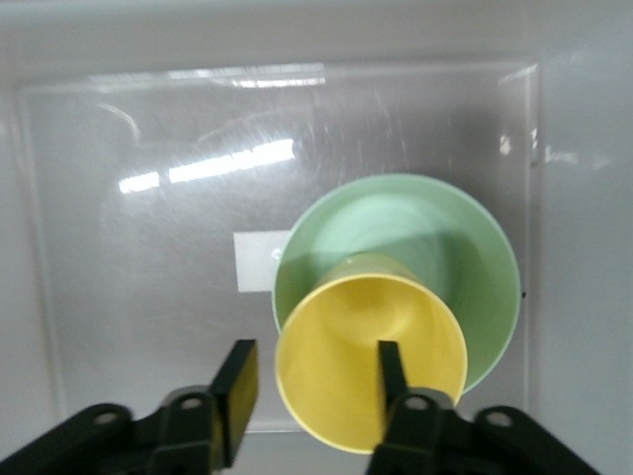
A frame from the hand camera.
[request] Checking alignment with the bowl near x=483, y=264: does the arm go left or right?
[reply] Pretty sure it's right.
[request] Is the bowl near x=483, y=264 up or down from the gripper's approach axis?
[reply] Move up.
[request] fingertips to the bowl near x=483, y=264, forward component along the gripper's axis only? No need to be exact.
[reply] Roughly 8cm.
